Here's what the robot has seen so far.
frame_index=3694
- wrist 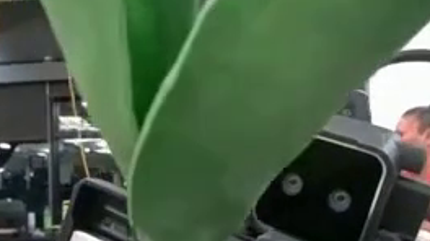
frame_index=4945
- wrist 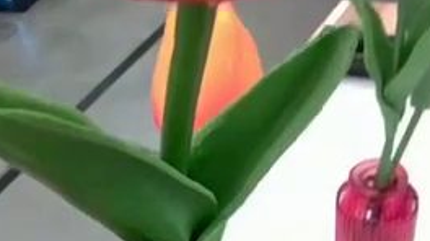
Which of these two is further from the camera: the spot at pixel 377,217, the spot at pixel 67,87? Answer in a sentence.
The farther one is the spot at pixel 67,87.
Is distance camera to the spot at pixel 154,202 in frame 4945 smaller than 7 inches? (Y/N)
Y
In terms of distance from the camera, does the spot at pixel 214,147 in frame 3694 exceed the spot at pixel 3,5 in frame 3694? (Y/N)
N
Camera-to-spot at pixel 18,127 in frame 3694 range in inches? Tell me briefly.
About 181.2 inches.
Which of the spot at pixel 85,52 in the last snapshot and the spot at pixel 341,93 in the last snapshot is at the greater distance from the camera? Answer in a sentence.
The spot at pixel 85,52 in the last snapshot is more distant.
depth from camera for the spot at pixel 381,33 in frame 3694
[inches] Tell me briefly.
Maybe 2.8 inches.
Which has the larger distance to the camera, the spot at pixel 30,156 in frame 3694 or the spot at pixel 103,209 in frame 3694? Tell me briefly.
the spot at pixel 30,156 in frame 3694
